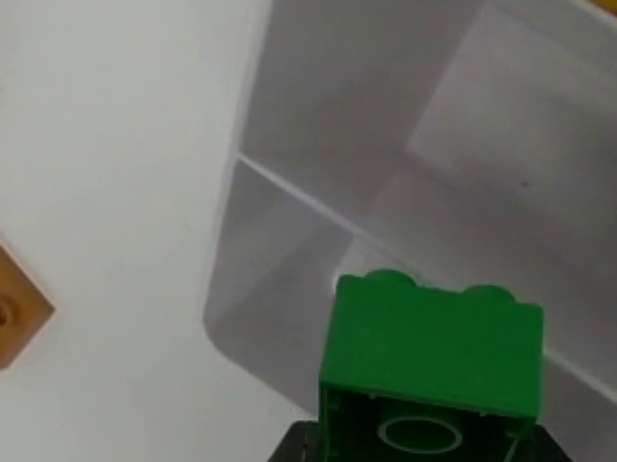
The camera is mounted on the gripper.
What distance separates point column 591, row 415 from the camera?
It's about 0.224 meters away.
From this vantage point, how far off is point column 424, row 436?
It's 0.131 meters away.
Where along the depth axis is point column 421, row 341, counting from the camera?
Its depth is about 0.123 meters.
What's the z-distance of point column 491, row 258 from the camera?
I'd say 0.193 meters.
how far away is point column 112, row 14 from the camera in this shot
Around 0.279 meters.
Can you measure point column 179, row 384 to point column 421, row 341?
The distance is about 0.172 meters.
Estimate how far from the lens point column 81, row 341 is.
0.295 meters or so.
Find the depth of point column 179, row 384.
0.281 meters, roughly.
